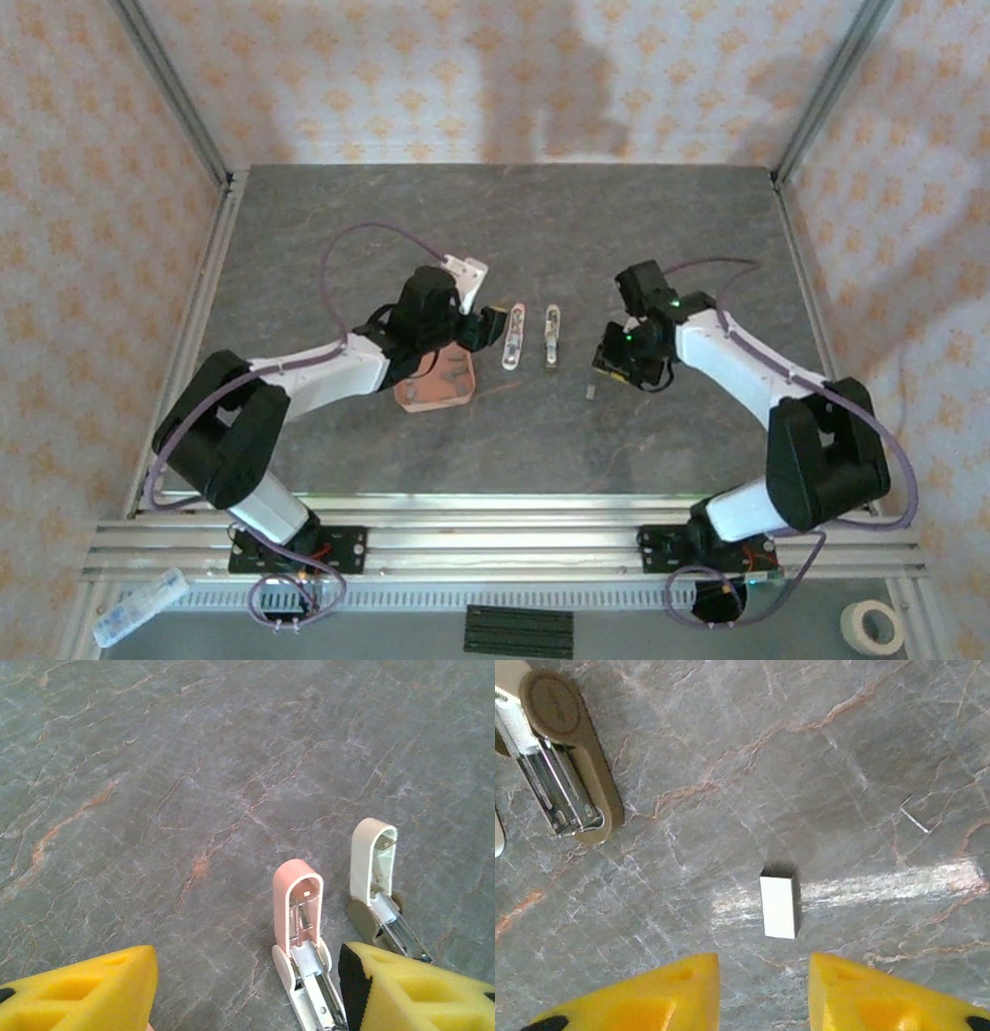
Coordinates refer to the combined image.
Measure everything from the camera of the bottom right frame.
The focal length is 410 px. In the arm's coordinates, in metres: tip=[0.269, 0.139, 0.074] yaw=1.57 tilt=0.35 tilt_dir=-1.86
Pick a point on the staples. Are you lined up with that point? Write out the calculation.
Staples: pixel (780, 906)
Going straight down, the gripper lands at: (820, 862)
Error right in the image ~ -0.013 m
Error up in the image ~ -0.018 m
Image right, in the arm's axes = (cos(yaw), sin(yaw)) = (cos(1.57), sin(1.57)) = (0.001, 1.000)
Image up, in the arm's axes = (-sin(yaw), cos(yaw)) = (-1.000, 0.001)
Move = error right * image right + error up * image up = -0.013 * (0.001, 1.000) + (-0.018) * (-1.000, 0.001) = (0.018, -0.013) m
New position = tip + move = (0.269, 0.139) + (0.018, -0.013) = (0.287, 0.126) m
Length of the move = sqrt(0.018**2 + (-0.013)**2) = 0.022 m
Lined up (within 0.02 m)? 0.022 >= 0.02, so no
